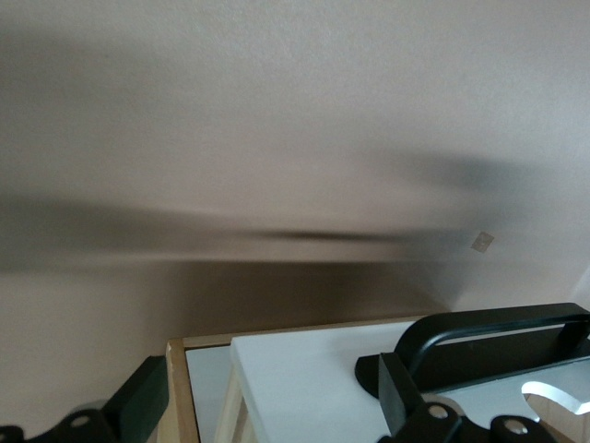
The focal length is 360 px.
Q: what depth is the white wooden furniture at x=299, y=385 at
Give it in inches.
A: Close to 6.7 inches.
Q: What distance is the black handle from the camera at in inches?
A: Close to 6.8 inches.
